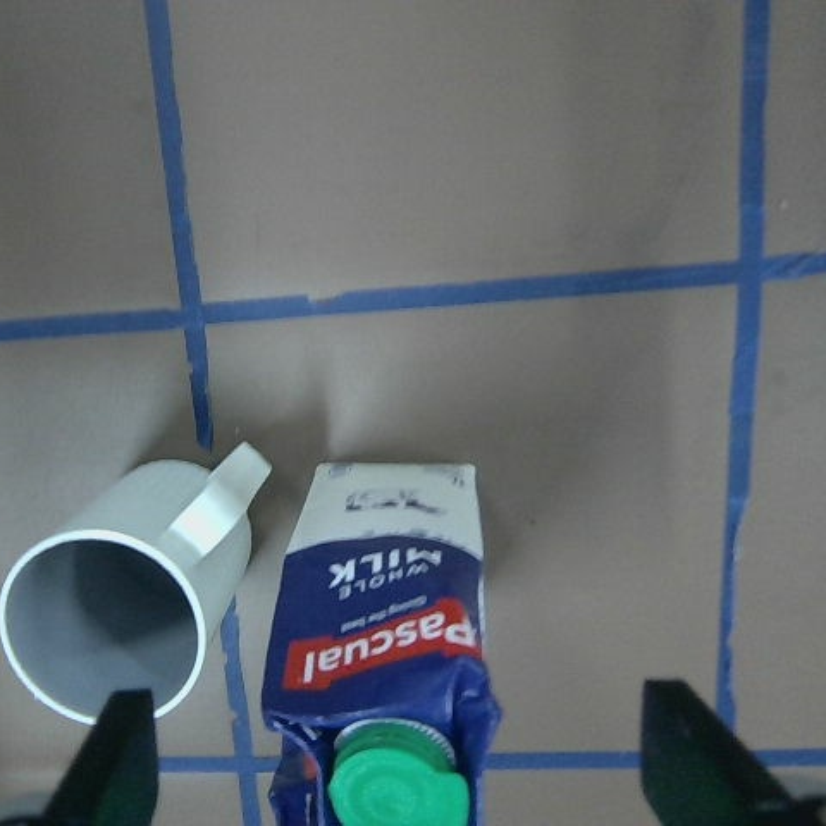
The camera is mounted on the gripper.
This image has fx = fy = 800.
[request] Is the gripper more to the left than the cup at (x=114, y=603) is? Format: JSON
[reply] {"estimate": false}
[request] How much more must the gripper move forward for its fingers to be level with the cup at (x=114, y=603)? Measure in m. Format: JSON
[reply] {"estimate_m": 0.203}
